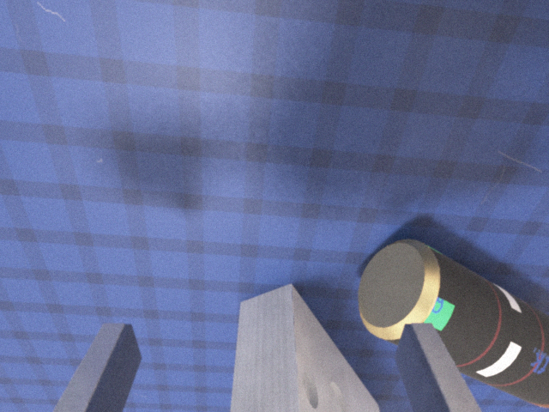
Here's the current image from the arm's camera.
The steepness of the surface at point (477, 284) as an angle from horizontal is 80°.
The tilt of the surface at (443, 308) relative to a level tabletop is 35°.
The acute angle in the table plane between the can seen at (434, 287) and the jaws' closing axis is 32°.
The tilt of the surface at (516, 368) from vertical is 78°.
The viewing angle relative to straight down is 34°.
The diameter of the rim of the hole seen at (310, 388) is 1.8 cm.
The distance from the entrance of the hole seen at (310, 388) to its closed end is 0.5 cm.
